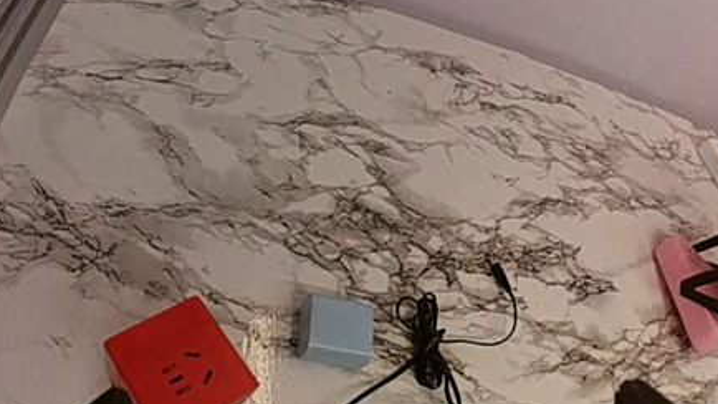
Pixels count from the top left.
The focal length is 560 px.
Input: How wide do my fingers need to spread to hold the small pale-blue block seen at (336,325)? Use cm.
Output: 4.5 centimetres
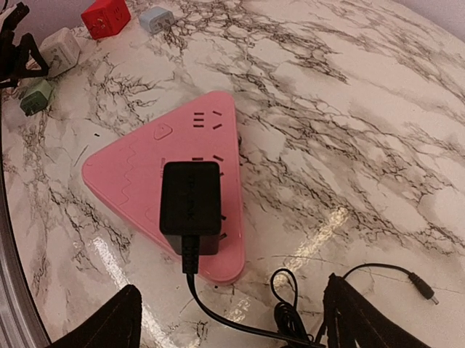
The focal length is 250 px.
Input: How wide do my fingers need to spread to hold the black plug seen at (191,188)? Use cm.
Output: 2.6 centimetres
